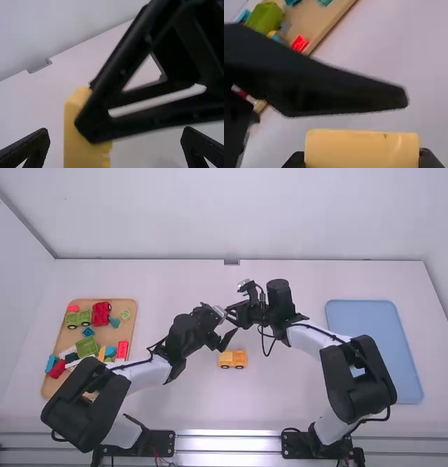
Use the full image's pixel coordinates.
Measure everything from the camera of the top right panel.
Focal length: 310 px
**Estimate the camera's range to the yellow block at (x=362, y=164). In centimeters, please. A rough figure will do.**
Roughly 9 cm from the viewpoint.

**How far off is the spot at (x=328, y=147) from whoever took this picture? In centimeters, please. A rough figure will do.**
9 cm.

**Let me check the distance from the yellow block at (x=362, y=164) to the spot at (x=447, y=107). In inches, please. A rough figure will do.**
I'd say 8 in.

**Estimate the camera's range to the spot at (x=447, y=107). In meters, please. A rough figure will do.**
It's 0.27 m away.

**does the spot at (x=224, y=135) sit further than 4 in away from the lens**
Yes.

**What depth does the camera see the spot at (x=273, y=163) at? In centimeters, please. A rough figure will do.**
Approximately 41 cm.

